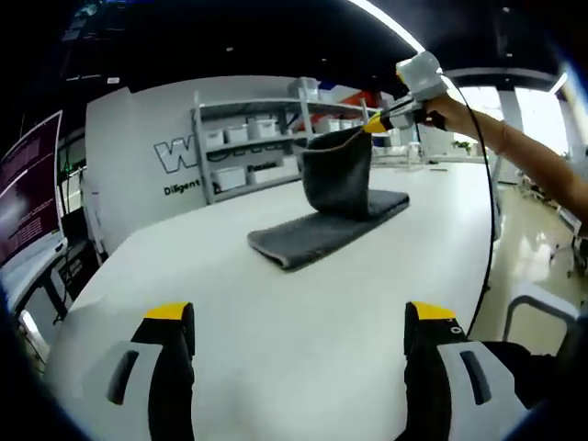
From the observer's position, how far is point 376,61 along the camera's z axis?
263.0 cm

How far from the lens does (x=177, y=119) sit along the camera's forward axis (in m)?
2.100

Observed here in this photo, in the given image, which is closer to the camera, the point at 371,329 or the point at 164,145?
the point at 371,329

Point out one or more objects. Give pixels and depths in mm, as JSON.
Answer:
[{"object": "dark grey towel", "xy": [322, 231], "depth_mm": 349}, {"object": "white table", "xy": [303, 303], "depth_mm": 187}, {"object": "wide white tabletop", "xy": [276, 312], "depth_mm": 179}]

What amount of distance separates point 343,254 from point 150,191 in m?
2.726

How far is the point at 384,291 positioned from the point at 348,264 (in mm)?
73

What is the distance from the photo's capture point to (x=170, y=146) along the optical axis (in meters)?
2.116

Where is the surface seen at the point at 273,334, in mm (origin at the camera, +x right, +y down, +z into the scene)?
(-22, 101, 151)

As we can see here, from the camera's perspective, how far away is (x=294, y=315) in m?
0.172

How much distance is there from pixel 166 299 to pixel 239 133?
2.404 metres

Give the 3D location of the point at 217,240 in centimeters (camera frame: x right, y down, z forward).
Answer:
(-19.1, 4.7, 43.2)

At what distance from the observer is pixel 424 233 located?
270mm

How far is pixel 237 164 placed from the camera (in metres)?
2.734

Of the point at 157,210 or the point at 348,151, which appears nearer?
the point at 348,151

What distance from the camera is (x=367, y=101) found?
422.7cm

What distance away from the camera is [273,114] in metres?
2.942

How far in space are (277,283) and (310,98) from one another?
3121 millimetres

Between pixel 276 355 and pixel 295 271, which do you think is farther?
pixel 295 271
